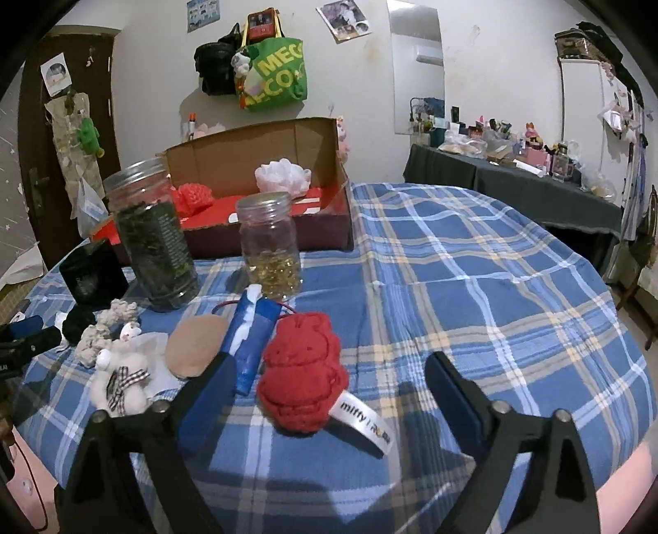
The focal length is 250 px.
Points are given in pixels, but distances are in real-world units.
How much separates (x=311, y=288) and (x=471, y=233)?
21.7cm

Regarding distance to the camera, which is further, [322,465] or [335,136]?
[335,136]

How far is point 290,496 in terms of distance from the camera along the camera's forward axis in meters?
0.08

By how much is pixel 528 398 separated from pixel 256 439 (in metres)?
0.16

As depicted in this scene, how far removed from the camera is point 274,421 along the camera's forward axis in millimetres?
115

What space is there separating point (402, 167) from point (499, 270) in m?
1.24

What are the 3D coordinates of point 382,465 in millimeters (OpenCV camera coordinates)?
(24, 83, 92)

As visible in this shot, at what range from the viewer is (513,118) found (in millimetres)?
985

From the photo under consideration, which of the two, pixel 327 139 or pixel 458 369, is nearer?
pixel 458 369

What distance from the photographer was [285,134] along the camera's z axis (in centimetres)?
39.7

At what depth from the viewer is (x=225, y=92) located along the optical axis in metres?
0.90

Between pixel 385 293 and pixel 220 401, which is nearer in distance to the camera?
pixel 220 401

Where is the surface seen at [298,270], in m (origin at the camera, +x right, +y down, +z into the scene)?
(-0.024, -0.012, 0.198)

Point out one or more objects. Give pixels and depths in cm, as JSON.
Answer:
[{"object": "red knit toy", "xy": [304, 369], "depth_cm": 10.9}]

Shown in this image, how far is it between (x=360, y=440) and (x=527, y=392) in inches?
4.13

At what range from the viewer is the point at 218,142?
1.297 ft

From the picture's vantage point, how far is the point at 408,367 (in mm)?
136

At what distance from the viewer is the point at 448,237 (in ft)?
0.89
